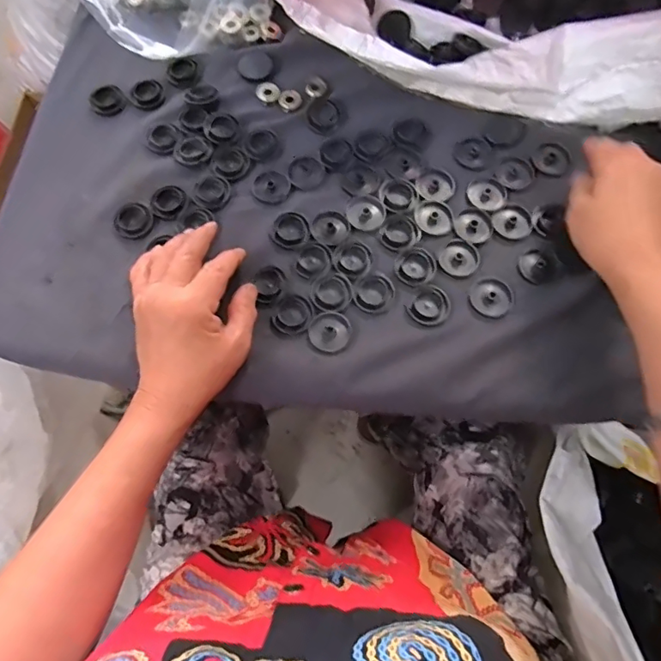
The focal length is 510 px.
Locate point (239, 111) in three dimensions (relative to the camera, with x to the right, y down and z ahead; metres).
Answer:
(-0.086, -0.207, 0.481)

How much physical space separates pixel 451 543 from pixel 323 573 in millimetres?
127

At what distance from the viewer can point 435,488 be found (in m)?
0.463

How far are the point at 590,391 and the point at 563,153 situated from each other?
218 mm

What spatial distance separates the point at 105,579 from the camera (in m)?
0.336

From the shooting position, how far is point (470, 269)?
427 mm

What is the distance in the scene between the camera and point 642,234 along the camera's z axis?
0.325 m

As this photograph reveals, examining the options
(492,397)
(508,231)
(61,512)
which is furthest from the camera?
(508,231)

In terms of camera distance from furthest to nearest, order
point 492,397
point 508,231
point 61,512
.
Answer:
point 508,231
point 492,397
point 61,512

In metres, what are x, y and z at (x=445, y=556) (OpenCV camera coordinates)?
(0.101, 0.199, 0.448)

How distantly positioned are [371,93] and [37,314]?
35.9cm

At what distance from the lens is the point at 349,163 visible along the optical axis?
1.523 feet

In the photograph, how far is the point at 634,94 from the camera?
0.446m

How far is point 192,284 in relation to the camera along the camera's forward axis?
36.7cm

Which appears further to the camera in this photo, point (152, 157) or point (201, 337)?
point (152, 157)

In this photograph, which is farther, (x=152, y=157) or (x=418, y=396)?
(x=152, y=157)

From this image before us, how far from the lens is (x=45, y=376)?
1.972 ft

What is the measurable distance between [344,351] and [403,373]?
0.050m

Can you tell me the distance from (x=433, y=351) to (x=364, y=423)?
45.1 cm

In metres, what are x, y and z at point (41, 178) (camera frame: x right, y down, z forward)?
(-0.259, -0.136, 0.457)

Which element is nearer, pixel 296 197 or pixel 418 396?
pixel 418 396

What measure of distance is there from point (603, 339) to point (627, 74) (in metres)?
0.238

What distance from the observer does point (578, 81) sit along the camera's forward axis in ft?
1.542
